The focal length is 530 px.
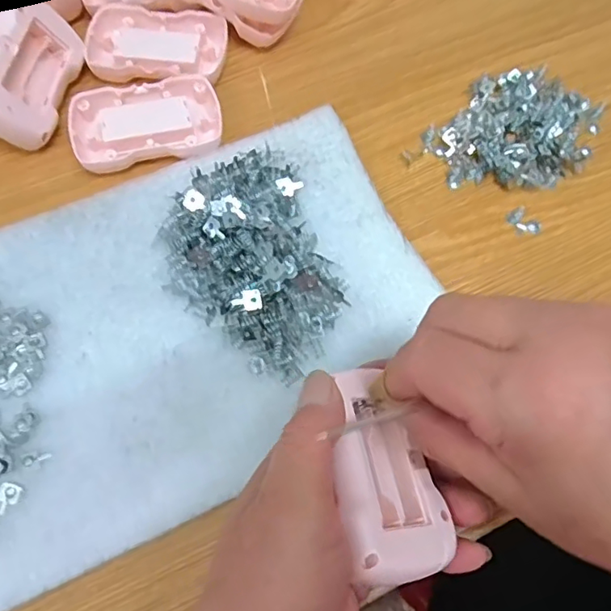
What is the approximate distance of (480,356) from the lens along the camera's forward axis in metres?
0.179

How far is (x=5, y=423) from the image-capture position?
0.258m

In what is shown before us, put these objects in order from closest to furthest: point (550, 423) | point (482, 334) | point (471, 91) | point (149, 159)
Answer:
point (550, 423) < point (482, 334) < point (149, 159) < point (471, 91)

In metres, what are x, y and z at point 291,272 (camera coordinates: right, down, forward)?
(-0.007, -0.017, 0.279)

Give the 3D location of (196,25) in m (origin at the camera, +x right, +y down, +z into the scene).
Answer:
(-0.073, -0.187, 0.360)

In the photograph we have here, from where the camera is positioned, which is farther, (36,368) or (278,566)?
(36,368)

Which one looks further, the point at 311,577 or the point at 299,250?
the point at 299,250

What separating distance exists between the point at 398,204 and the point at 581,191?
117mm

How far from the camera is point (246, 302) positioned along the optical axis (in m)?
0.266

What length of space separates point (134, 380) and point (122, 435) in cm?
2.8

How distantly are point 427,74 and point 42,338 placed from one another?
29.7cm

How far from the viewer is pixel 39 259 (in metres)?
0.295

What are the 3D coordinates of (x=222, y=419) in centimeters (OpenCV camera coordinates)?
(-4.1, 5.7, 26.5)

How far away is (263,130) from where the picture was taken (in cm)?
33.5

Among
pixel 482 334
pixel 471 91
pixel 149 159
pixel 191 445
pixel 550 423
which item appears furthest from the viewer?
pixel 471 91

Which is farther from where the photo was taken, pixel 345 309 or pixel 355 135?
pixel 355 135

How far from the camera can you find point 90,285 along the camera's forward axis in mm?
290

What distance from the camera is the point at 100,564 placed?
0.240m

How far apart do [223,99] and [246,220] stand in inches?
4.50

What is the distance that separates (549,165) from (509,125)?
3.6 cm

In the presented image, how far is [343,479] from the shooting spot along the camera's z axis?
0.680 ft

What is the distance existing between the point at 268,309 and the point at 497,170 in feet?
0.567

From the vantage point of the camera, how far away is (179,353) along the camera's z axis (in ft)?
0.910
